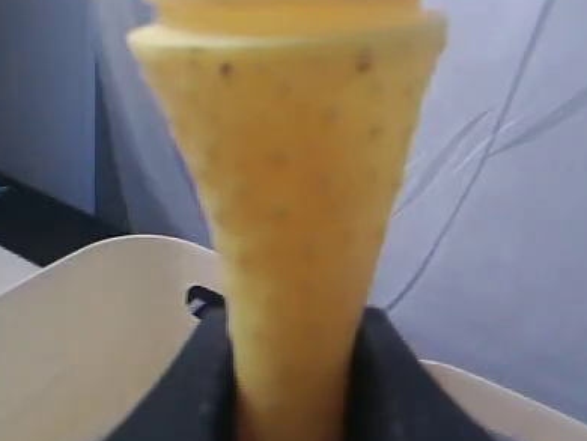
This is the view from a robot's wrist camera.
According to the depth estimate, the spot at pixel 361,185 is 3 in from the camera.
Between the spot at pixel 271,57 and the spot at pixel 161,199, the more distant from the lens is the spot at pixel 161,199.
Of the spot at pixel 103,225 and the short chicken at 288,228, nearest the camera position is the short chicken at 288,228.
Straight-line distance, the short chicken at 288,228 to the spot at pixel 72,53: 39 in.
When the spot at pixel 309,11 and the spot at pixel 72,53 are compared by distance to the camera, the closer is the spot at pixel 309,11.
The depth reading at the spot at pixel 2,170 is 47 in.
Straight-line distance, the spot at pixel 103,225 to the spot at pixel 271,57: 42 in.
